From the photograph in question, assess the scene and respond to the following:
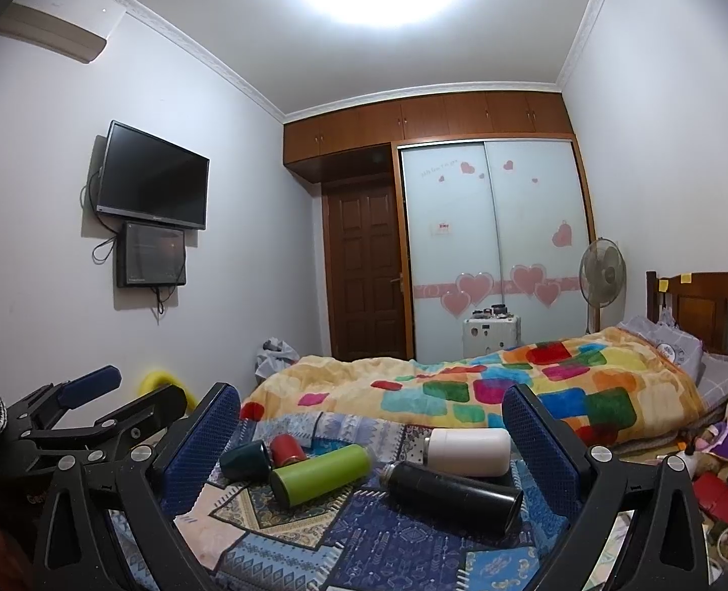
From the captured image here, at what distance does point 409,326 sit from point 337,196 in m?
1.636

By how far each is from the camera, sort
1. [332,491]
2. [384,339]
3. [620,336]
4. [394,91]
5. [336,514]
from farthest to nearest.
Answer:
[384,339]
[394,91]
[620,336]
[332,491]
[336,514]

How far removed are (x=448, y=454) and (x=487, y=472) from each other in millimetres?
72

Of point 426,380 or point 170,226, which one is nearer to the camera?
point 426,380

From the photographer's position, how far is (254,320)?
2.136 meters

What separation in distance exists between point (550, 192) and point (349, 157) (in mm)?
1728

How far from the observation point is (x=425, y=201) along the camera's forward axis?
232.2 centimetres

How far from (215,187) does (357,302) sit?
1.807m

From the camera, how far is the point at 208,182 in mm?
1697

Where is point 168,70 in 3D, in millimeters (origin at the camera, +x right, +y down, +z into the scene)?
(-1148, -1318, 1183)

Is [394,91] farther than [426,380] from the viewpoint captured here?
Yes

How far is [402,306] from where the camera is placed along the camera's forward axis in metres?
2.979

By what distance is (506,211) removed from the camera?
2128mm

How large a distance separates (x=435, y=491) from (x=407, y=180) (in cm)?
234.0

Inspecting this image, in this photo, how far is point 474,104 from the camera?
6.923 feet

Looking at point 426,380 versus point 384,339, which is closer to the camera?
point 426,380

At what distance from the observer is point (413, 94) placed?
2.229 m

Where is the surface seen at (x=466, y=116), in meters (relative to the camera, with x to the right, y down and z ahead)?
(0.825, -1.465, 2.139)

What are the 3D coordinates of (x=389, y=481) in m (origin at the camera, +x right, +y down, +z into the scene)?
(0.036, 0.268, 0.392)

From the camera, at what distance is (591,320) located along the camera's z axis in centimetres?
170.3

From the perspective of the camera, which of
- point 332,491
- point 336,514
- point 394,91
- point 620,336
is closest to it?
point 336,514

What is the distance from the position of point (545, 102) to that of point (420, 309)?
6.906 ft

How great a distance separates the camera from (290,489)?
375 millimetres
